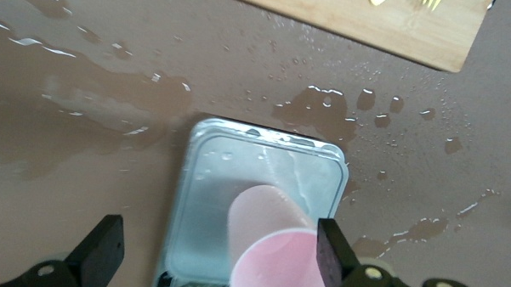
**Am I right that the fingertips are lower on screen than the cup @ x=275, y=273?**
No.

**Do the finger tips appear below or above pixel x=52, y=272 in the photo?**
Above.

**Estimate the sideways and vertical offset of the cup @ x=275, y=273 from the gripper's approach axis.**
Right: 3.2 centimetres, down: 4.6 centimetres.

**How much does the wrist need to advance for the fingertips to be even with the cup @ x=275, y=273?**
4.2 centimetres.

